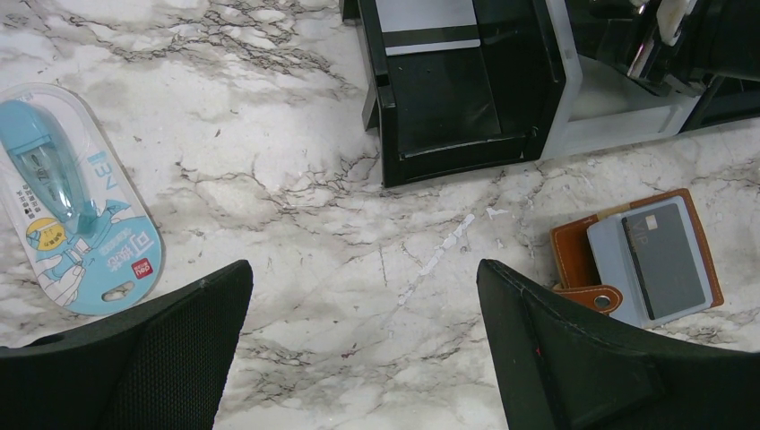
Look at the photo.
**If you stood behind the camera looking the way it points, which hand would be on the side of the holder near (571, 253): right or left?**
right

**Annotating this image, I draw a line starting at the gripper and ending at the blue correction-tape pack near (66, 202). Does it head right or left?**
left

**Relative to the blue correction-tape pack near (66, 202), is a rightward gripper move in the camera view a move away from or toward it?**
away from

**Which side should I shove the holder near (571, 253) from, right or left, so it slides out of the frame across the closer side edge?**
left

